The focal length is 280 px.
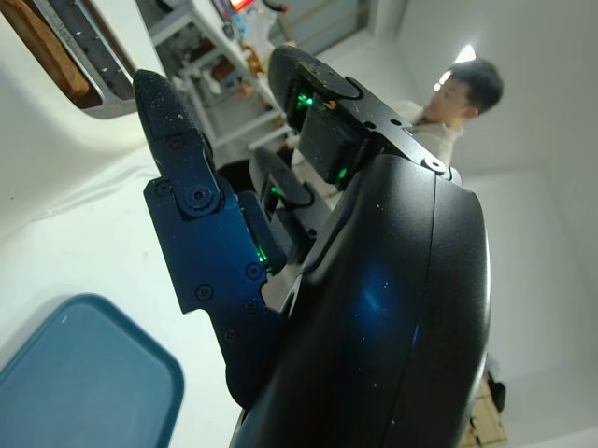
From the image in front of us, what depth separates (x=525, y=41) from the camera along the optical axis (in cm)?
249.7

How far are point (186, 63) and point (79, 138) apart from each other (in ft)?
10.319

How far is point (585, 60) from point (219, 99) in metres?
3.308

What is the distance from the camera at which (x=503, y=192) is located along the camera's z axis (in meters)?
3.001

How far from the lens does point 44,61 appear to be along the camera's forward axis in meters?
0.133

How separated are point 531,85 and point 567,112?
0.416 metres

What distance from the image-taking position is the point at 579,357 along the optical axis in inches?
97.77

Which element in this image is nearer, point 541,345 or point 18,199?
point 18,199

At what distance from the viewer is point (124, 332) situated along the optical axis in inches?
11.21

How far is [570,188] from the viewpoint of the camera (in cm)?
258.4

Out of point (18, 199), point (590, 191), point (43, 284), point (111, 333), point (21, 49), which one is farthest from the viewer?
point (590, 191)

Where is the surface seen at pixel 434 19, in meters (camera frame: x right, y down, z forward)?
(1.830, -2.513, 3.478)

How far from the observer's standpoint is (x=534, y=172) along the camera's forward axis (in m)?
2.886

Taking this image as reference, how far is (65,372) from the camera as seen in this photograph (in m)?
0.222

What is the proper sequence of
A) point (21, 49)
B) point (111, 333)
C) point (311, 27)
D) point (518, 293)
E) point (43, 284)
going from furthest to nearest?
point (311, 27)
point (518, 293)
point (111, 333)
point (43, 284)
point (21, 49)

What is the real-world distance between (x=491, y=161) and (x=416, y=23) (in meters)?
2.201

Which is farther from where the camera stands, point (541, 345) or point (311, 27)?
point (311, 27)

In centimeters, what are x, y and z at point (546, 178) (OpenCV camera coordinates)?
(258.3, -40.8, 277.7)

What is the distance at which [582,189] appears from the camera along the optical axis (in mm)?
2492

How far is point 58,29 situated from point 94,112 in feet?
0.175

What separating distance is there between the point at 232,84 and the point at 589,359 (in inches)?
177.15

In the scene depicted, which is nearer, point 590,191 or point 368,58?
point 590,191

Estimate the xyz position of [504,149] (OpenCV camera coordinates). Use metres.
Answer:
(2.345, -0.758, 3.036)
